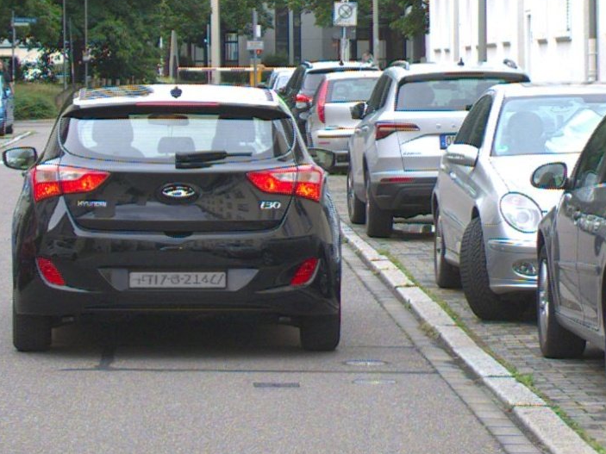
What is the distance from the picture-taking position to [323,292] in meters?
15.3

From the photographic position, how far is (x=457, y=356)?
1618cm

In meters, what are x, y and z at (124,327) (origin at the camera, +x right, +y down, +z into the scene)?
(-0.95, 0.53, 15.71)

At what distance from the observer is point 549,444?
1245 centimetres

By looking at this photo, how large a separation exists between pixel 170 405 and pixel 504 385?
1938 millimetres

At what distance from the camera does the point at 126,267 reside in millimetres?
15102

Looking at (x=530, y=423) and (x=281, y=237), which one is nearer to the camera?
(x=530, y=423)

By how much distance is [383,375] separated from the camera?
15.1m

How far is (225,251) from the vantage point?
1512cm

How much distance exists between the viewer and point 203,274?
15.1m

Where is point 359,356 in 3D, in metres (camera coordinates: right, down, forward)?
(0.30, 0.68, 15.77)

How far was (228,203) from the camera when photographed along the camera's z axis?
1511 centimetres

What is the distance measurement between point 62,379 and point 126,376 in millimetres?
401

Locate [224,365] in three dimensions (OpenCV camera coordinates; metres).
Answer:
(-0.41, 0.72, 15.43)

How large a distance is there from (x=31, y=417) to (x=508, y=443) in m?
2.22

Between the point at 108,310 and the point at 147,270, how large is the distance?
0.32 meters

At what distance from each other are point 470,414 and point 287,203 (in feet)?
7.24

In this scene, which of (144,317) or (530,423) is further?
(144,317)

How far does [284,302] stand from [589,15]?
31.4 meters

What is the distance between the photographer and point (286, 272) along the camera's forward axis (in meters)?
15.1
